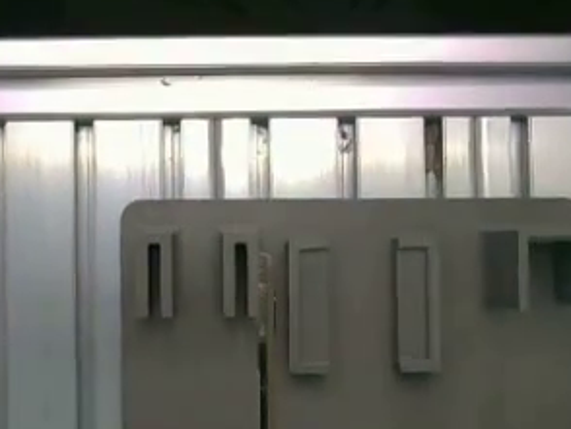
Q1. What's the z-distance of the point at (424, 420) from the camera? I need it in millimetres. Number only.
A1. 346

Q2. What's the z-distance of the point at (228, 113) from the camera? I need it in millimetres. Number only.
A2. 350

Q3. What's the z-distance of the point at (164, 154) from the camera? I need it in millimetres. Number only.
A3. 348

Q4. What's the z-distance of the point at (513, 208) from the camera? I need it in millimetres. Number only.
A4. 354

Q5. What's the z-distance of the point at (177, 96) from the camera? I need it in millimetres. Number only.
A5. 348

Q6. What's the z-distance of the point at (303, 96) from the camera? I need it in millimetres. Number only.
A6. 353

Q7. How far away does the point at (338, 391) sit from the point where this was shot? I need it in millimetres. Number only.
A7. 343

